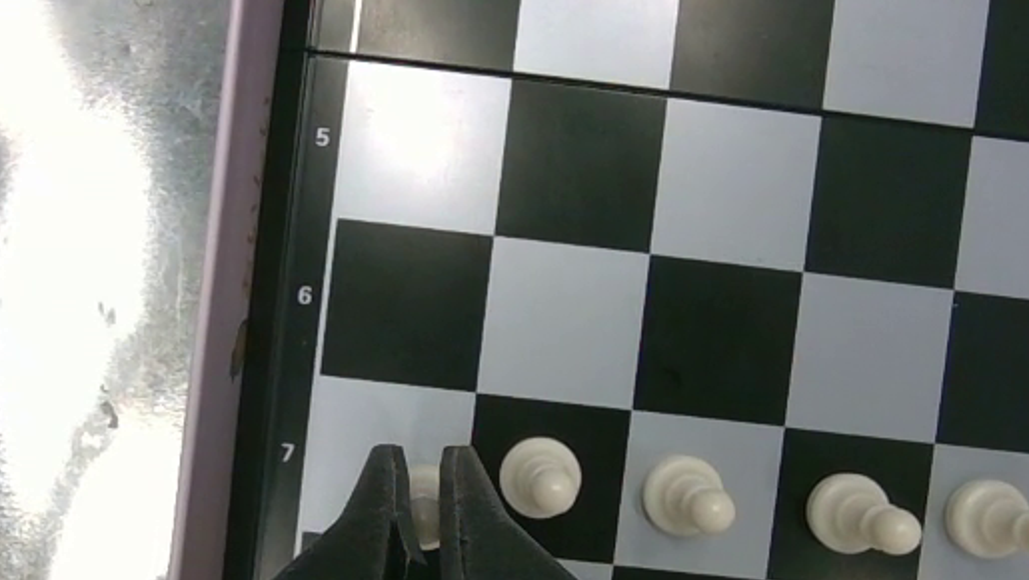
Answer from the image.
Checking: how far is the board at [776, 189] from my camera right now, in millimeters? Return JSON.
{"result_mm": 174}
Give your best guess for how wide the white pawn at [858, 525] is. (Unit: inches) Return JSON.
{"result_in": 0.6}
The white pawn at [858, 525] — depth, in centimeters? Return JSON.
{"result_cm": 17.0}
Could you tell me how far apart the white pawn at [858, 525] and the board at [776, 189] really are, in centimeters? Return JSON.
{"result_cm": 6.8}
